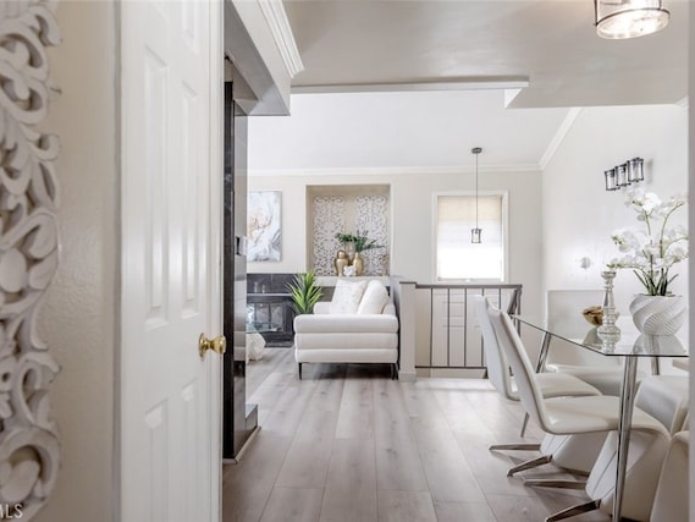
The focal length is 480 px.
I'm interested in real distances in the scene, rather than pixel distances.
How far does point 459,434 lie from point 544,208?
510cm

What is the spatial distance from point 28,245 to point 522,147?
7164mm

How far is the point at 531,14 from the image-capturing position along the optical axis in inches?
99.5

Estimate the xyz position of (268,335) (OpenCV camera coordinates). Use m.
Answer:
(-1.14, 1.07, 6.85)

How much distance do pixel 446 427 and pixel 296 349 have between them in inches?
75.1

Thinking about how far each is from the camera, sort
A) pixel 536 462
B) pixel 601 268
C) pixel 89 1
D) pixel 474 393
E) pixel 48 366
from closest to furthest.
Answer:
pixel 48 366, pixel 89 1, pixel 536 462, pixel 474 393, pixel 601 268

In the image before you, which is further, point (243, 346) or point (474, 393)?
point (474, 393)

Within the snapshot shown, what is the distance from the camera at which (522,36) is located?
277 cm

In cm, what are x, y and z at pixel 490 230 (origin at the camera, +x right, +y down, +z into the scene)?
(225, -48, 756)

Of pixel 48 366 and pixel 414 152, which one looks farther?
pixel 414 152

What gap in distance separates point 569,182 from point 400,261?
2.61m

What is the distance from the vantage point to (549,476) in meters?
2.55

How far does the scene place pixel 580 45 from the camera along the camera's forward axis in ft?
9.56

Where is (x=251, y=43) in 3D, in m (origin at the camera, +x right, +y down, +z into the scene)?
(-0.43, -0.97, 2.12)

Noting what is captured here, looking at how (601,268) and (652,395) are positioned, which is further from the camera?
(601,268)

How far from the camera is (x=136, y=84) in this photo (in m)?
0.97

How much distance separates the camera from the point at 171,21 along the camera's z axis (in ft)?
3.87

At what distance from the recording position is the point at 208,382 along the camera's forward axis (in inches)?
56.9

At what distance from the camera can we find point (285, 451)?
283cm

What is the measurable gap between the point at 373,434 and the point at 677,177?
3060 millimetres

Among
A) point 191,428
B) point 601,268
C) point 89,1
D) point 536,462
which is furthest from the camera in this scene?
point 601,268

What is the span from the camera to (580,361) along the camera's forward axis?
15.5 feet

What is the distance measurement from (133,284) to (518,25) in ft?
8.37
